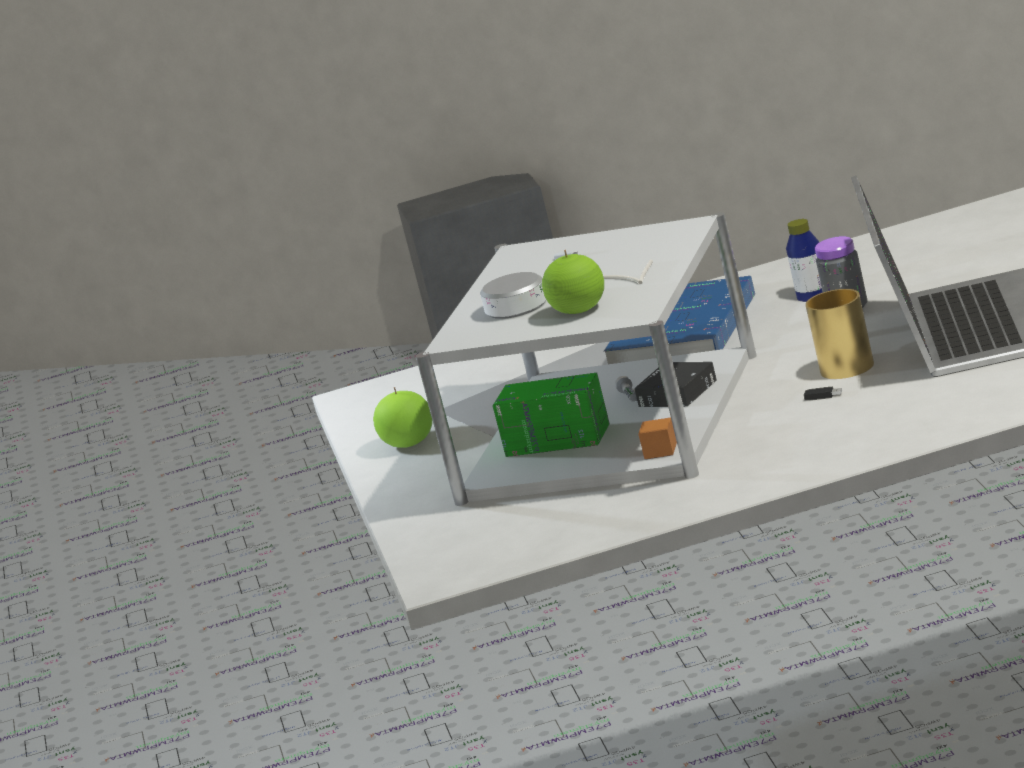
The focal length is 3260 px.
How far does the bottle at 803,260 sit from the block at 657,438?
About 0.57m

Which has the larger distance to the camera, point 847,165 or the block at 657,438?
Point 847,165

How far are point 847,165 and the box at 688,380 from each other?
About 2.85m

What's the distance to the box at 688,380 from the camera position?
About 4.41m

